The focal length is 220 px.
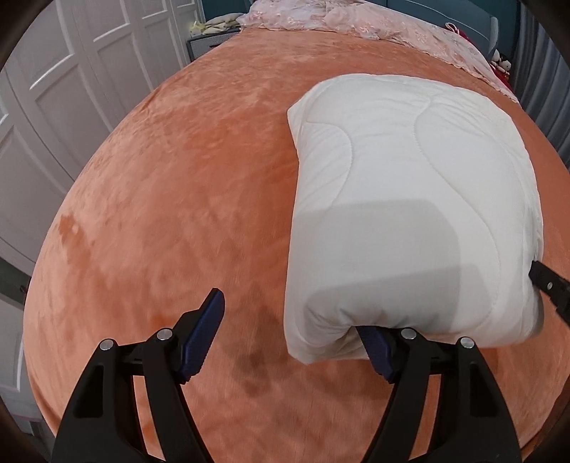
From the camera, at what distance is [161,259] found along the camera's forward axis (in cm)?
17.4

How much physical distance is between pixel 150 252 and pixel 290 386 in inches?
6.49

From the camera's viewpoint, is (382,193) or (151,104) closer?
(382,193)

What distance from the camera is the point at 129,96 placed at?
2.515 feet

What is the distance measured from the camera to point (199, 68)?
0.43m

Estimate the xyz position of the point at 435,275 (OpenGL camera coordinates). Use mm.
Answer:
(58, -17, -70)

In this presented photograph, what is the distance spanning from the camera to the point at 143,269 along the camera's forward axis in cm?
16.8

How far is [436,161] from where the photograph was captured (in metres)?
0.09

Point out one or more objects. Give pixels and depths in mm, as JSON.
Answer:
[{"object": "orange bed cover", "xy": [160, 185], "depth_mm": 217}, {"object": "folded white quilt", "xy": [402, 199], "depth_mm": 83}]

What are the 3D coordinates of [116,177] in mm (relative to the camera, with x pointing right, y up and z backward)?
(-234, 74, -231)

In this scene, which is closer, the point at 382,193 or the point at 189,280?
the point at 382,193

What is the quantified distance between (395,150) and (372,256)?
0.06m

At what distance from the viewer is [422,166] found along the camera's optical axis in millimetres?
88

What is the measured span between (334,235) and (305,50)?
66.8cm

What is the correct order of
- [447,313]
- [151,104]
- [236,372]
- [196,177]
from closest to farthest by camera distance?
[447,313], [236,372], [196,177], [151,104]

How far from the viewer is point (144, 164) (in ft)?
0.78

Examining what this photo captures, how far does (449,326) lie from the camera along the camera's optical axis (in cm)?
7.1

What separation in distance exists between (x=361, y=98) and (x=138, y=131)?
352 millimetres
